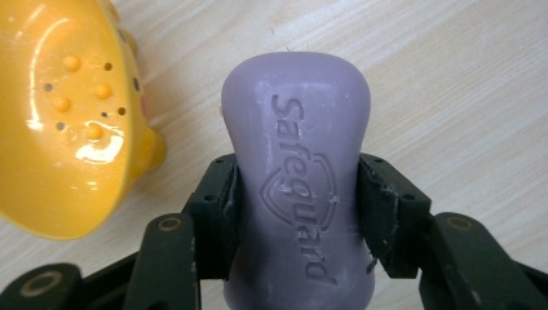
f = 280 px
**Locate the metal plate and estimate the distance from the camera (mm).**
I can't tell, because I don't see any metal plate.

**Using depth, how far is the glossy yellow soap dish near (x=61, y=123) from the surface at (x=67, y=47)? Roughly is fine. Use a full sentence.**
The surface at (x=67, y=47) lies at a distance from the glossy yellow soap dish near (x=61, y=123) of about 40 millimeters.

